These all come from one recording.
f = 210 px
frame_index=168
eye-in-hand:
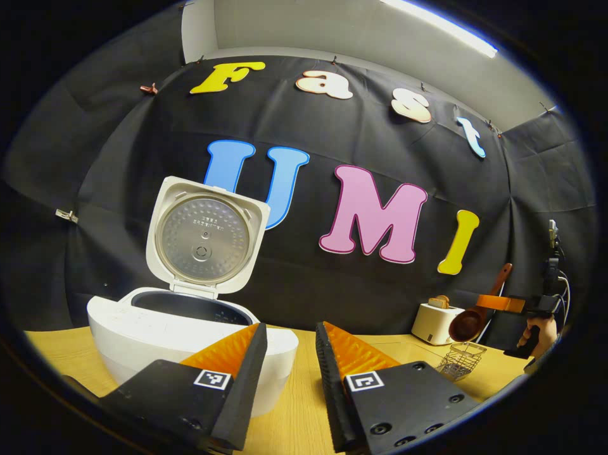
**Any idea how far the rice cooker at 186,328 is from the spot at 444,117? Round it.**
1.15 m

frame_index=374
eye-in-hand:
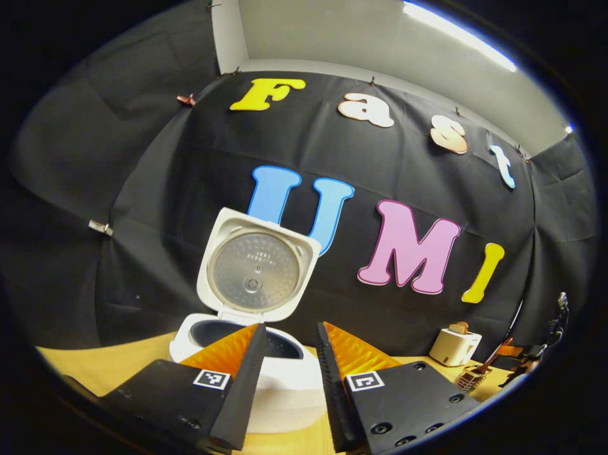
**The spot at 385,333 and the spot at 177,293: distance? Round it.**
0.78 m

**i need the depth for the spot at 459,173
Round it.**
0.61 m

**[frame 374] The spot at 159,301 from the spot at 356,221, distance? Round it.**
0.78 m

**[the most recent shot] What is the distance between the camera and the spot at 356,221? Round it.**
0.62 m

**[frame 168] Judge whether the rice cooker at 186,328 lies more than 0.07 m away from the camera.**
Yes

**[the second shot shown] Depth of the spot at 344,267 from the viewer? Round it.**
0.61 m

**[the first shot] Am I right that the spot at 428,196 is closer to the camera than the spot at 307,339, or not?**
No

